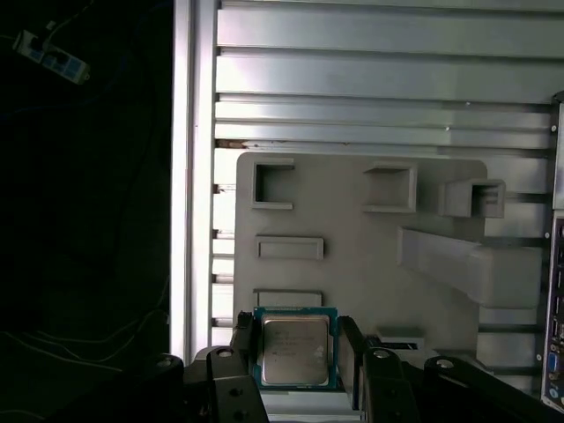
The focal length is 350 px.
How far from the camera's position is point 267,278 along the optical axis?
0.30 m

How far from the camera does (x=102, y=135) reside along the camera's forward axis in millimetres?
1124

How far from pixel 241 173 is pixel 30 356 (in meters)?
1.30

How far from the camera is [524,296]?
0.17m

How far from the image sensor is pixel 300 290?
303mm

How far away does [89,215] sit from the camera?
113.8cm

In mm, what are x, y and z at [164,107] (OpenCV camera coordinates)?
(-375, -360, 1125)

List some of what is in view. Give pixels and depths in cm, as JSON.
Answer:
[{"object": "cpu", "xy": [294, 351], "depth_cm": 15.5}, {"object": "grey parts tray", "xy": [352, 265], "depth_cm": 30.5}]

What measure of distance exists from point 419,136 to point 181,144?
21.0 cm

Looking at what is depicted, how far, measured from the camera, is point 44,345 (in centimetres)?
117.0

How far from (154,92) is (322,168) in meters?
1.00

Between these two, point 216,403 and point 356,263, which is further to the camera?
point 356,263

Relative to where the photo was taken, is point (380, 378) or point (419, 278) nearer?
point (380, 378)

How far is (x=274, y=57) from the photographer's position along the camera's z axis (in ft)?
1.00

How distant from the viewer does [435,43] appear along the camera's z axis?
0.991ft

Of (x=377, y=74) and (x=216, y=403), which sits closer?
(x=216, y=403)

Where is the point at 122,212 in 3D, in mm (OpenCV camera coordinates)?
(-516, -18, 1141)

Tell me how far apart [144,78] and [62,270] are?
2.249ft
